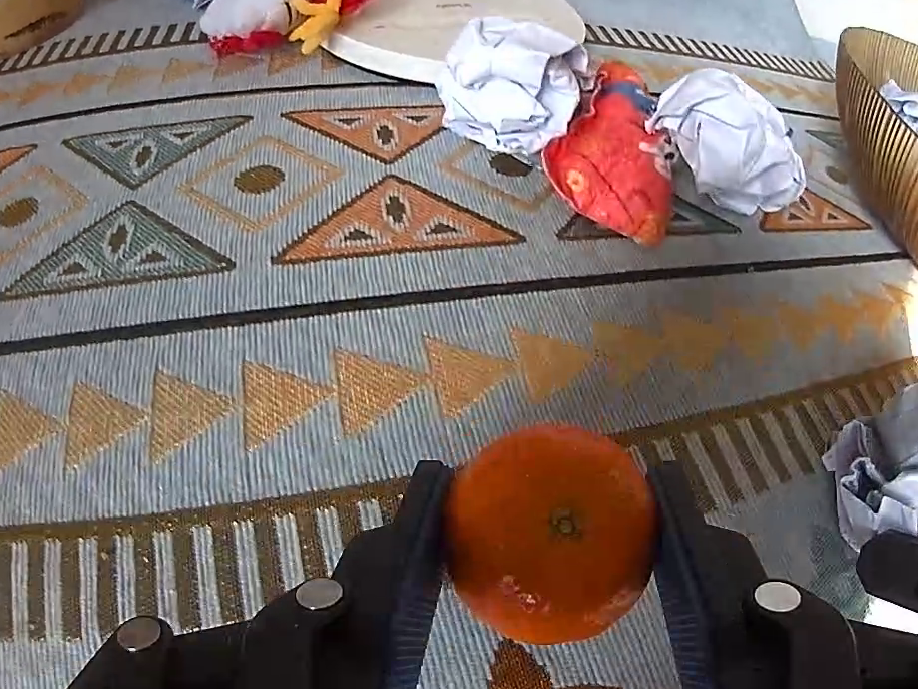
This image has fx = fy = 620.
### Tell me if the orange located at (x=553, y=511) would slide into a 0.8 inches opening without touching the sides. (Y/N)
N.

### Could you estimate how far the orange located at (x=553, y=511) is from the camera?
0.096 metres.

